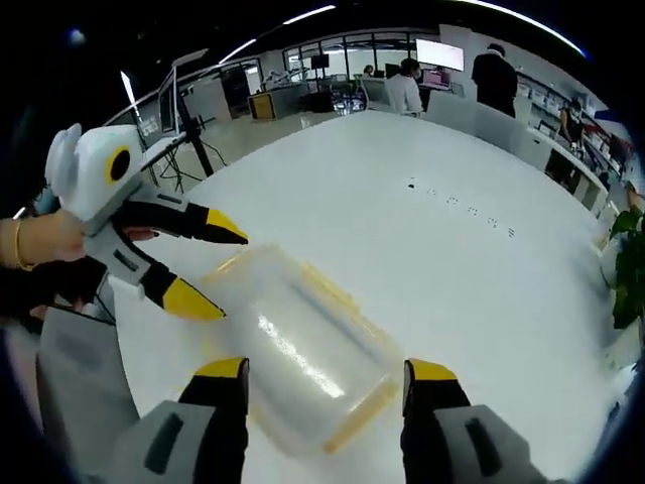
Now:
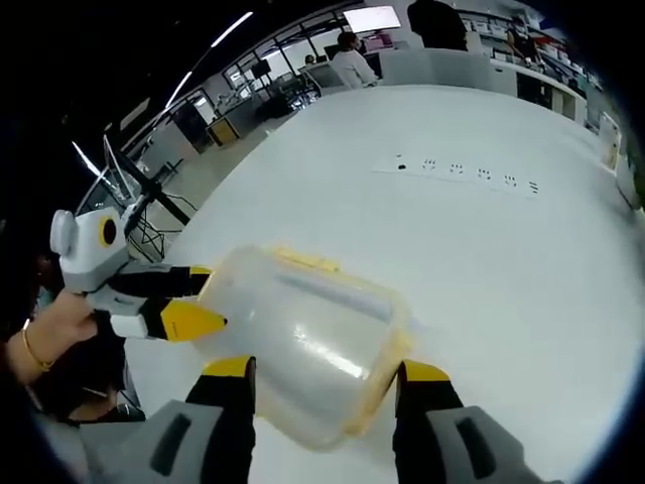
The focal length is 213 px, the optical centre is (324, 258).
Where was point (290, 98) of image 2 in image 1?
[336, 98]
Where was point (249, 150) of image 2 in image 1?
[280, 133]
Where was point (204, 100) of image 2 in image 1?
[255, 70]
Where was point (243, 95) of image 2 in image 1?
[294, 79]
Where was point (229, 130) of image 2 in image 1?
[268, 107]
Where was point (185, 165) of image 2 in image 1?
[215, 125]
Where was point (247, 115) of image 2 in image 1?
[290, 99]
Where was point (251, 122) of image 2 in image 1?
[291, 107]
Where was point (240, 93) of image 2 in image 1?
[292, 76]
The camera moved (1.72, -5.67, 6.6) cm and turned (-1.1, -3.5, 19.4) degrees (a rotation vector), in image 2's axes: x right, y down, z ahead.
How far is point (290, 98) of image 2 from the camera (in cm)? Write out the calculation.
Match in image 1: (336, 98)
Lens distortion: too large to triangulate
Depth by eye ≈ 371.3 cm
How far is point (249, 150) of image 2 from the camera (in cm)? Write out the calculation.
Match in image 1: (280, 133)
Lens distortion: too large to triangulate
Depth by eye ≈ 298.2 cm
